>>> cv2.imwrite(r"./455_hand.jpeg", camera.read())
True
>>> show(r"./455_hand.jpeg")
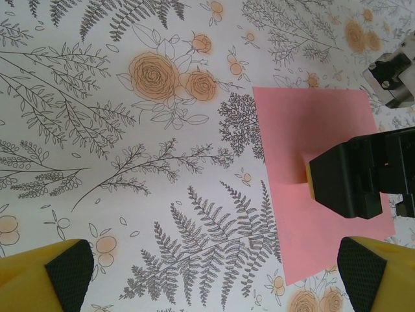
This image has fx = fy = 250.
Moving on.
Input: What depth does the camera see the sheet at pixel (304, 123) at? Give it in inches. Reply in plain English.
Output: The camera is 10.7 inches from the sheet at pixel (304, 123).
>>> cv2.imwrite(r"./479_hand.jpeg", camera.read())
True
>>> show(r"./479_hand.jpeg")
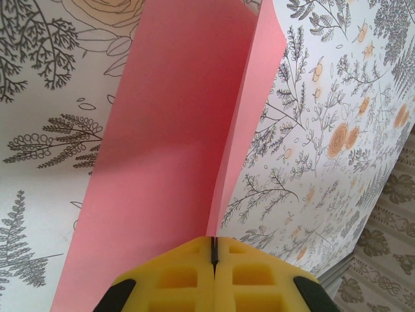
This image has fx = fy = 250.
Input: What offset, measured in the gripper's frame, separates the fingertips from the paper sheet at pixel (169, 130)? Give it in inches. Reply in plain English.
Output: To get to the paper sheet at pixel (169, 130): 0.9 inches left, 1.1 inches up and 1.9 inches forward.
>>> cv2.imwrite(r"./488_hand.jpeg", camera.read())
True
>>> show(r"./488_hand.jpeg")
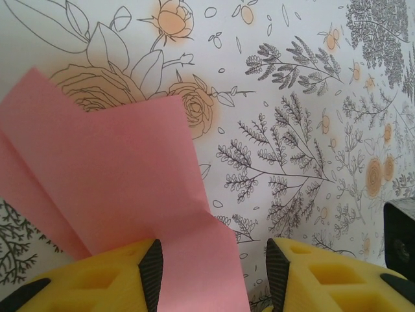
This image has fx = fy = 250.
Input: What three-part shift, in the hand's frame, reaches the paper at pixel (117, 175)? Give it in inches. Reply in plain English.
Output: The move is 1.4 inches left, 1.0 inches up and 0.4 inches forward.
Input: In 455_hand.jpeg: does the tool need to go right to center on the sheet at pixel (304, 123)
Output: Yep
